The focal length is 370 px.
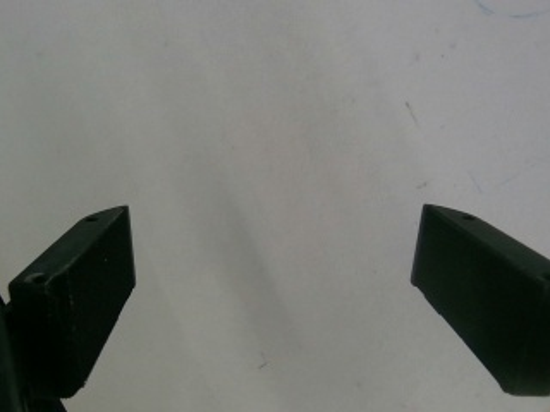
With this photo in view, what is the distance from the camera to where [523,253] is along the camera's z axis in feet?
0.256

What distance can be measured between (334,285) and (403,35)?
14.3 centimetres

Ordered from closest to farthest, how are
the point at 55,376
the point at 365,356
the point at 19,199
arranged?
the point at 55,376 < the point at 19,199 < the point at 365,356

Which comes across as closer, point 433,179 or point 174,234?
point 174,234

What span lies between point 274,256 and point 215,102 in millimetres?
88

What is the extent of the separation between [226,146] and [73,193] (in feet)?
0.273

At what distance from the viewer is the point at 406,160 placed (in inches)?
8.29

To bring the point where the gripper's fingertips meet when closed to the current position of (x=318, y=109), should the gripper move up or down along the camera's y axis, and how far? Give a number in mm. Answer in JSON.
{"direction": "up", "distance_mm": 59}

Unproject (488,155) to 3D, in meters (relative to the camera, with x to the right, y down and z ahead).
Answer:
(0.118, -0.028, 0.218)

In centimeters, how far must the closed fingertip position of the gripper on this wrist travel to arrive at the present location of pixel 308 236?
9.2

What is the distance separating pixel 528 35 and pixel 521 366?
21.8cm

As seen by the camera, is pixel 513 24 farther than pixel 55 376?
Yes

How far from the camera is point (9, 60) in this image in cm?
18.1

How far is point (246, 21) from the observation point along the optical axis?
19.9 centimetres

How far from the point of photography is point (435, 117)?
0.701 feet

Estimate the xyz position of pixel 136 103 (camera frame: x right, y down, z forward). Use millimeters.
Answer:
(-73, -54, 190)

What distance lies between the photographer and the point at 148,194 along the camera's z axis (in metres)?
0.190

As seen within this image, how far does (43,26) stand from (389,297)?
233 mm

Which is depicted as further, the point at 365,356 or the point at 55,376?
the point at 365,356

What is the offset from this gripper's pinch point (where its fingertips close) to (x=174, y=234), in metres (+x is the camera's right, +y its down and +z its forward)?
(-0.051, 0.008, 0.079)

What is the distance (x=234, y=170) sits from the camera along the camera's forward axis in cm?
19.7

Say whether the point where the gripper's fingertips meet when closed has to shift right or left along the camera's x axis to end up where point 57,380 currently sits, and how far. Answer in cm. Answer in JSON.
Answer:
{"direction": "left", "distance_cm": 3.8}

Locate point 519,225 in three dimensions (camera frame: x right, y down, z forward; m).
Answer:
(0.135, 0.011, 0.219)

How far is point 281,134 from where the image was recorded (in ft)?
0.659

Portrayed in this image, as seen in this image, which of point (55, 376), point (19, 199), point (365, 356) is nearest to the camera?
point (55, 376)

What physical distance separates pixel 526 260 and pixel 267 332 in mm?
144

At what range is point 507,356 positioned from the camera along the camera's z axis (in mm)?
76
